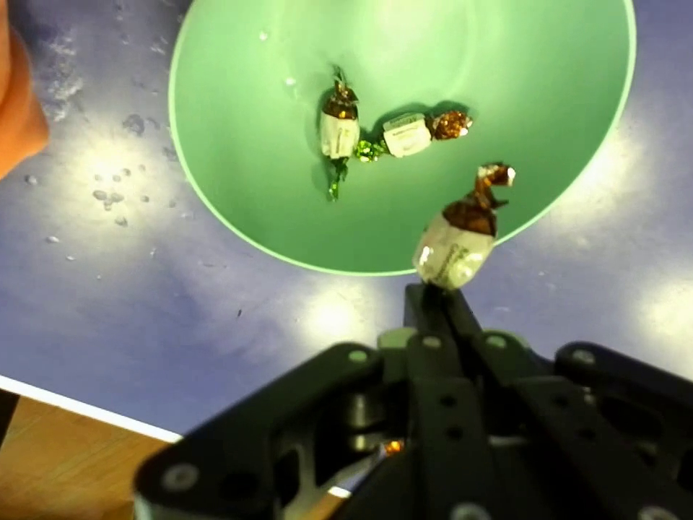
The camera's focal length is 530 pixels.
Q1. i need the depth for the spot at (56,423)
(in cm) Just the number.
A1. 219.8

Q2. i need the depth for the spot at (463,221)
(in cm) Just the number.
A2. 14.6

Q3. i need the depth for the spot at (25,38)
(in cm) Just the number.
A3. 23.0

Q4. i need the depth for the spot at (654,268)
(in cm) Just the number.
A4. 38.3

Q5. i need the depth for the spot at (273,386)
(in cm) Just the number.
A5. 10.9

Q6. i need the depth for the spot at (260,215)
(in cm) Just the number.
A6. 24.0

